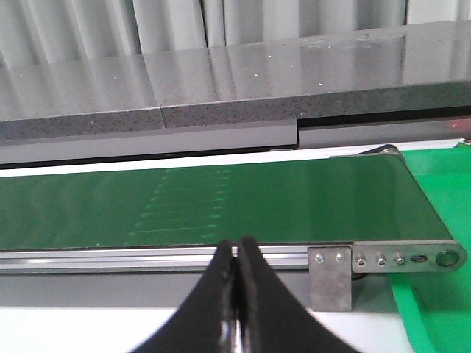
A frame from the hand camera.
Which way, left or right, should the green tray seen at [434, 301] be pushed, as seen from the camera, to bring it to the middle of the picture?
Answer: left
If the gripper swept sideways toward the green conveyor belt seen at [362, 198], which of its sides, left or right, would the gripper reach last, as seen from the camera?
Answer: right
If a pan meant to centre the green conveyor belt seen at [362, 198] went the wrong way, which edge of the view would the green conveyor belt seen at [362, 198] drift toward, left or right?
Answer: right
